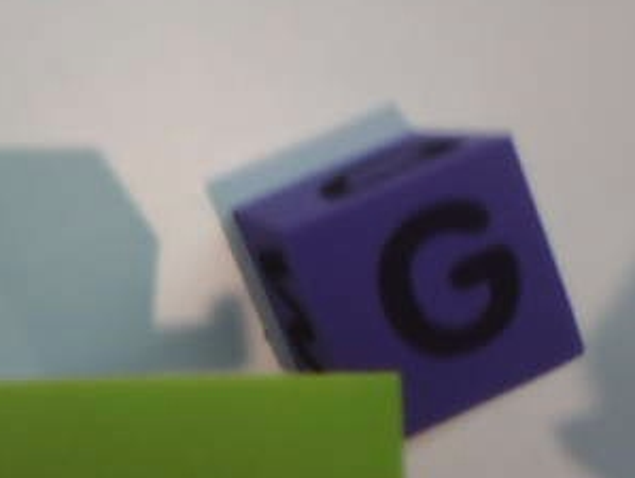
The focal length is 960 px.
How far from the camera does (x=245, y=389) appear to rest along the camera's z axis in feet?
0.297

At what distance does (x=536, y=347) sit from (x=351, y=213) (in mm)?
49

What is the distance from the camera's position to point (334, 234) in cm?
18.7

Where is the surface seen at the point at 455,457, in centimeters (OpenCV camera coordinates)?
(3.6, 5.7, 25.5)

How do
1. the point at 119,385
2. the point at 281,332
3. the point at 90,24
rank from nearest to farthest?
the point at 119,385, the point at 90,24, the point at 281,332

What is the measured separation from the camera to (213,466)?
89 millimetres

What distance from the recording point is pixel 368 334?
0.626ft

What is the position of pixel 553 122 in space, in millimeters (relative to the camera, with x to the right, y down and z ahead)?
(60, -30, 253)

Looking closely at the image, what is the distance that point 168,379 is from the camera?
0.089 meters

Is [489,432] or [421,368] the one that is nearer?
[421,368]

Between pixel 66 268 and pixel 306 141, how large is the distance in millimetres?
65

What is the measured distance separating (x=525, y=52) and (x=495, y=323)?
0.084 m

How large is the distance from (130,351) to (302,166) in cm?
6.1

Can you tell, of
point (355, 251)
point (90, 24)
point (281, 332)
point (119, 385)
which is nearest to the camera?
point (119, 385)

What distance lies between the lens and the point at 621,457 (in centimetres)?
26.9

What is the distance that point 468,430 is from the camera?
0.256m

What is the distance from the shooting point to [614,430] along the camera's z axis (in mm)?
268

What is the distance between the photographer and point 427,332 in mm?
194

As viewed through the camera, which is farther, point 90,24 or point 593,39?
point 593,39

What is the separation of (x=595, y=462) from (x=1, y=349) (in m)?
0.159

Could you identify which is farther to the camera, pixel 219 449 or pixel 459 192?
pixel 459 192

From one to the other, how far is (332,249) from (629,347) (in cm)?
11.6

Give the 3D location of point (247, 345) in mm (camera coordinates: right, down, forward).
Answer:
(-17, 26, 236)
